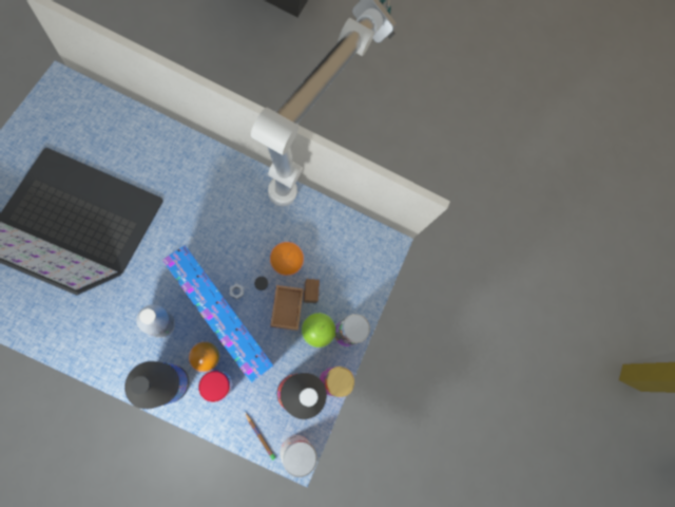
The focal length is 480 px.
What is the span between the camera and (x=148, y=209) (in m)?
1.20

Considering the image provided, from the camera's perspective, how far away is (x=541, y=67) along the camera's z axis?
2411mm

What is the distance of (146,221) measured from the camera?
3.923 feet

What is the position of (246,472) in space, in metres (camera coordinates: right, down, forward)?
(-0.327, 0.785, 1.733)

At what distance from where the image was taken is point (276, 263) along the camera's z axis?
1170mm

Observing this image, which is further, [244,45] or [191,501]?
[244,45]

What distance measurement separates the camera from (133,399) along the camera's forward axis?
872 millimetres

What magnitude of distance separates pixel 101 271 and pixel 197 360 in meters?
0.30

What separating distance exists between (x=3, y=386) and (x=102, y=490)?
499mm

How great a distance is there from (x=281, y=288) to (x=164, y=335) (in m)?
0.29

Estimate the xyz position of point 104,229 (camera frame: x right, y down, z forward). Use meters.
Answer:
(-0.565, -0.058, 1.173)

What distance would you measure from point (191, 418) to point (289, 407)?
0.33 meters

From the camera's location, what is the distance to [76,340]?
111.3 centimetres

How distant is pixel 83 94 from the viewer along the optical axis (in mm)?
1263

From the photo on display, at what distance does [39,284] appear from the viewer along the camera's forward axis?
1130mm

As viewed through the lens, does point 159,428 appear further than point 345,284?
Yes

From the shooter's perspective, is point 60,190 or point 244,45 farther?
point 244,45
